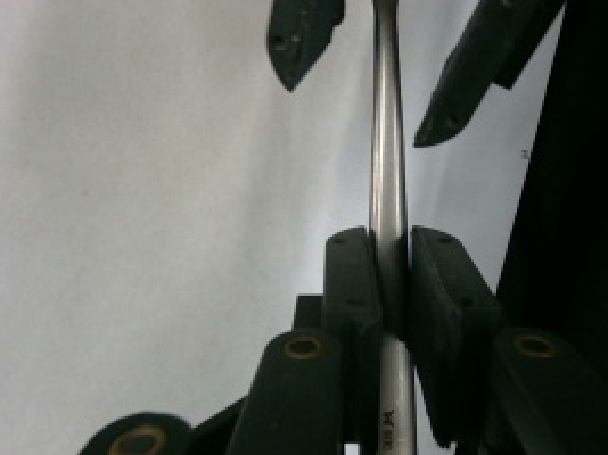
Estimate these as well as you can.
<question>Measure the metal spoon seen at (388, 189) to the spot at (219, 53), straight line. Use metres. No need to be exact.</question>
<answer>around 0.10m</answer>
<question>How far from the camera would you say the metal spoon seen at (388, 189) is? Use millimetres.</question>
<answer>around 93mm</answer>
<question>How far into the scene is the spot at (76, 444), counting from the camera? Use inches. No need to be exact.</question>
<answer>around 7in</answer>
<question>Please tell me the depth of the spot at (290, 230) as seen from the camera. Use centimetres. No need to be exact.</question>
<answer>around 17cm</answer>
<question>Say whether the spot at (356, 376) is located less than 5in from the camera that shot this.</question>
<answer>yes</answer>
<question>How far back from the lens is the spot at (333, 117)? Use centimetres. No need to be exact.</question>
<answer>around 17cm</answer>
